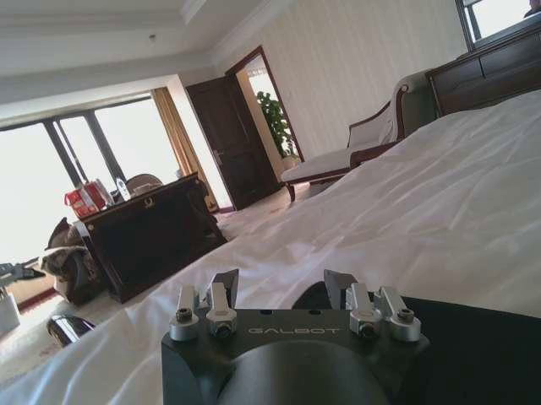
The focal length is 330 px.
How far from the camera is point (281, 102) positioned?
15.037 feet

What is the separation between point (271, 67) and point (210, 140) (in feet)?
4.286

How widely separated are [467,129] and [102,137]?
465.4cm

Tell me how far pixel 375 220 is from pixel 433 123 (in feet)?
3.282

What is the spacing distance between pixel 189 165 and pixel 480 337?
5.127 metres

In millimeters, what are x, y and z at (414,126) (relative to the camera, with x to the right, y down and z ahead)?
(1308, -694, 2917)

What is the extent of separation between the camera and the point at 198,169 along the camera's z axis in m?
5.185

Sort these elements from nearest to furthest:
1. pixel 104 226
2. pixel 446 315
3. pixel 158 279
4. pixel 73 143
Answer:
pixel 446 315 < pixel 104 226 < pixel 158 279 < pixel 73 143

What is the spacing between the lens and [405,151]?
112.1cm

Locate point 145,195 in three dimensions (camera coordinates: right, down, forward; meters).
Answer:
(-1.064, -0.087, 2.915)

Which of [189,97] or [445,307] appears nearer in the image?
[445,307]

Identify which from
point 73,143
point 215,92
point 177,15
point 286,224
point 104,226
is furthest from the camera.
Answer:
point 215,92

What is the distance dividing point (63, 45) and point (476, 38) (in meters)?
3.829

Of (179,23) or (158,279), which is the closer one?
(158,279)

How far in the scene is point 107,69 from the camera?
4.046m

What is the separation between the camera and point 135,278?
2971 millimetres

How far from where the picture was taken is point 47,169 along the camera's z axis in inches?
164.33

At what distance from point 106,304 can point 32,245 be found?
1853 mm

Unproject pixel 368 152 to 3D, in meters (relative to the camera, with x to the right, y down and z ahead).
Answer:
(0.559, -0.293, 1.826)

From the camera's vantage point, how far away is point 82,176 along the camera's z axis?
4.420 m

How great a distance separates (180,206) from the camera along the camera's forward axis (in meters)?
3.496

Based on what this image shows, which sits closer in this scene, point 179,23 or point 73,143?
point 179,23

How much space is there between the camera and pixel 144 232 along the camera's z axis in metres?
3.187
